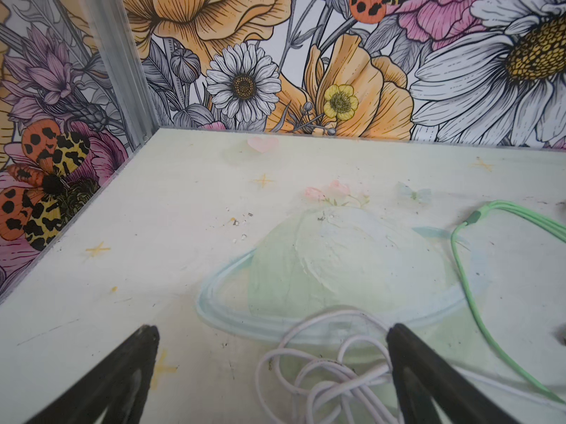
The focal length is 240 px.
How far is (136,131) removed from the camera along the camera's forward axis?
1.392ft

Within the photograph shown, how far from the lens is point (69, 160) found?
30.6cm

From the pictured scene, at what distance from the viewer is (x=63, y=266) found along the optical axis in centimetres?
21.8

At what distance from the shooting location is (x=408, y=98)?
1.317 feet

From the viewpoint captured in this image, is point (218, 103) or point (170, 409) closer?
point (170, 409)

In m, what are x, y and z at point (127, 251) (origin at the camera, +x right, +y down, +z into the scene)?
(-0.156, 0.037, 0.233)

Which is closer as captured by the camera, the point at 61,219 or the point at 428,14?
the point at 61,219

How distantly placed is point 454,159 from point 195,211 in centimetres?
38.4

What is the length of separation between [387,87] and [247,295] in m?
0.376

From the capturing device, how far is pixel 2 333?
177mm

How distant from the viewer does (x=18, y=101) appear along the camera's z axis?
0.241 meters

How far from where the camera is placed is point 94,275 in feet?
0.702

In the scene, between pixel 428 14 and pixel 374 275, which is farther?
pixel 428 14

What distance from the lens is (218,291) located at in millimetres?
210

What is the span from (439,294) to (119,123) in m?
0.500

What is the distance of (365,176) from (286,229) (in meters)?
0.147

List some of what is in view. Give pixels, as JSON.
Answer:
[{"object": "white cable coil", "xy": [324, 366]}]

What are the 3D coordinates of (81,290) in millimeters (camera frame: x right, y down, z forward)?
(-177, 64, 203)
